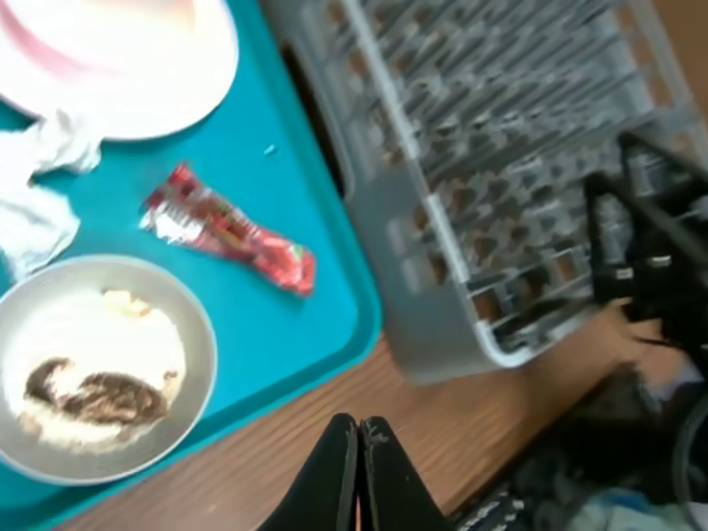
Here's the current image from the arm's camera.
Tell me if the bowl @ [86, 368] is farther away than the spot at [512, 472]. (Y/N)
N

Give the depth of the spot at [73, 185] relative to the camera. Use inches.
approximately 12.5 inches

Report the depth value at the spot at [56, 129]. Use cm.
approximately 28.5 centimetres

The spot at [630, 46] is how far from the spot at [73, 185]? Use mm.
approximately 697 millimetres

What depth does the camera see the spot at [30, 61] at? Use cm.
approximately 30.6 centimetres

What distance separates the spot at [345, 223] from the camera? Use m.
approximately 0.403 metres

